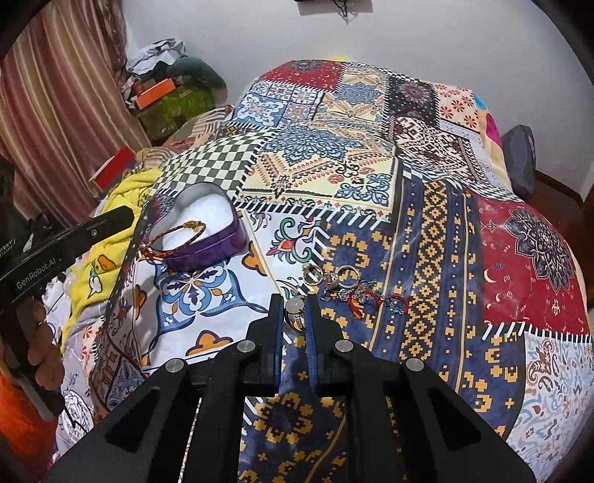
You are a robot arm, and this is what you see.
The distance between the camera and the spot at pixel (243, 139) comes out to 12 inches.
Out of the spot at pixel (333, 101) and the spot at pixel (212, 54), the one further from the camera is the spot at pixel (212, 54).
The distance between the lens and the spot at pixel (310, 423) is 5 inches.
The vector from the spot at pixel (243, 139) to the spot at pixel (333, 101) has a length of 14 inches.
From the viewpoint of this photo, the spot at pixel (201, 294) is 8 inches away.
